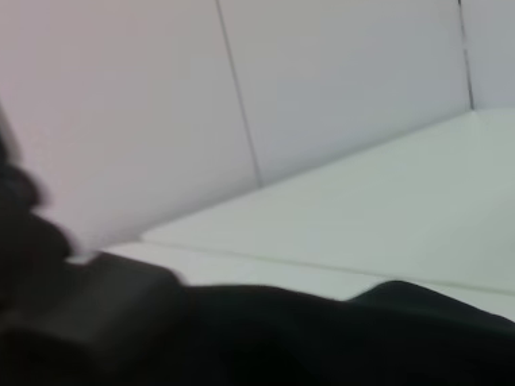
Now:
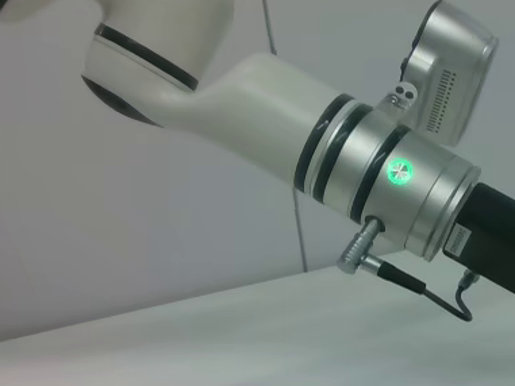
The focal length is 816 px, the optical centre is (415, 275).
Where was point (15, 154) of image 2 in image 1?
out of view
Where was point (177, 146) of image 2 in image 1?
out of view
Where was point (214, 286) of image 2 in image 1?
out of view
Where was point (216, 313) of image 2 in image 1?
out of view
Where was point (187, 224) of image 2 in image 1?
out of view
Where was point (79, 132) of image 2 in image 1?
out of view
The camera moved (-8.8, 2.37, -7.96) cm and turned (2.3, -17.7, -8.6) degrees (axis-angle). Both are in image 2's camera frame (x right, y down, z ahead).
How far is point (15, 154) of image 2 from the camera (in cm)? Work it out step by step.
In image 1: out of view, so can't triangulate
Estimated depth ≈ 74.6 cm
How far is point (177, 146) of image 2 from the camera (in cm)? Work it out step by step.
In image 1: out of view, so can't triangulate
Estimated depth ≈ 81.1 cm
